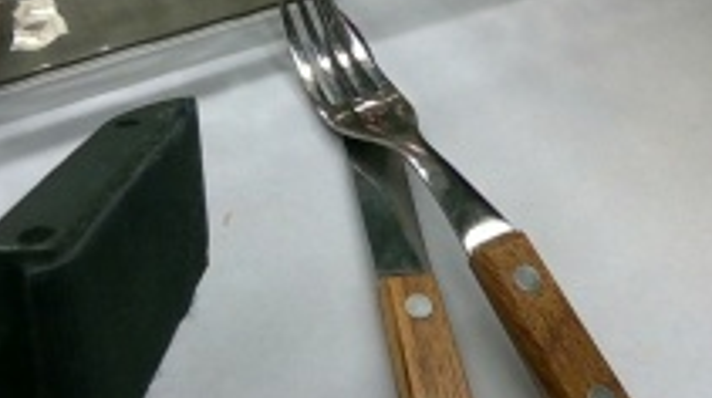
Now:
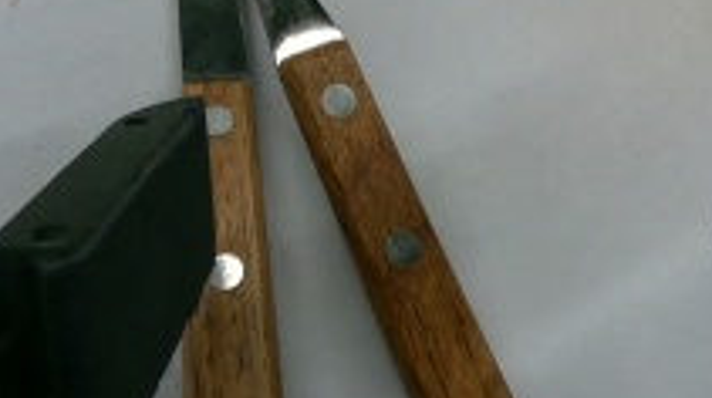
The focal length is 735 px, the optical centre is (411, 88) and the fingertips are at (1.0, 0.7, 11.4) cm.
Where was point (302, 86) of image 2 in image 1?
[496, 267]
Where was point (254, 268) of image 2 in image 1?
out of view
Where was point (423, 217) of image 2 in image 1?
[610, 372]
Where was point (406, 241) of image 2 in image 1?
[602, 393]
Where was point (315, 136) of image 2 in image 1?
[511, 308]
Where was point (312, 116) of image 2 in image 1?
[508, 291]
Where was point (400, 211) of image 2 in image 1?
[593, 368]
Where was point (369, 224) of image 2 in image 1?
[570, 380]
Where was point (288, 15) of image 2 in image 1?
[468, 213]
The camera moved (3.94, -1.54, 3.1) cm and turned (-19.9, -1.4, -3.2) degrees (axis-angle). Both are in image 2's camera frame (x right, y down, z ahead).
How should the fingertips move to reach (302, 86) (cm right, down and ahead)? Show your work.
Same point in image 1: (496, 267)
Lens distortion: small
Without the rotation = (496, 267) rotated by (19.9, 1.4, 3.2) degrees = (509, 13)
Parallax in x = 509 - 302 = 207 px
Pixels from centre = 509 - 411 = 98 px
Depth = (focal length * move right - pixels from centre * move ahead) / parallax = (735 * 3.94 - 98 * 3.1) / 207 = (2895.9 - 303.8) / 207 = 2592.1 / 207 = 12.5 cm
Right of the camera = (x - centre x) * depth / focal length = (302 - 411) * 12.5 / 735 = -1.9 cm
Down from the camera = (y - centre y) * depth / focal length = (86 - 88) * 12.5 / 735 = 0.0 cm
From the fingertips = (right, down, depth) - fingertips = (-1.9, 0.0, 12.5) - (1.0, 0.7, 11.4) = (-2.9, -0.7, 1.1) cm
Would the fingertips close on that exact spot? maybe
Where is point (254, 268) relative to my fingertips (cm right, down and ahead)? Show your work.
Same point in image 1: out of view, so can't triangulate
Estimated depth: about 12.1 cm
Right of the camera = (x - centre x) * depth / focal length = (254 - 411) * 12.1 / 735 = -2.6 cm
Down from the camera = (y - centre y) * depth / focal length = (268 - 88) * 12.1 / 735 = 3.0 cm
From the fingertips = (right, down, depth) - fingertips = (-2.6, 3.0, 12.1) - (1.0, 0.7, 11.4) = (-3.6, 2.3, 0.7) cm
Would the fingertips close on that exact spot? no
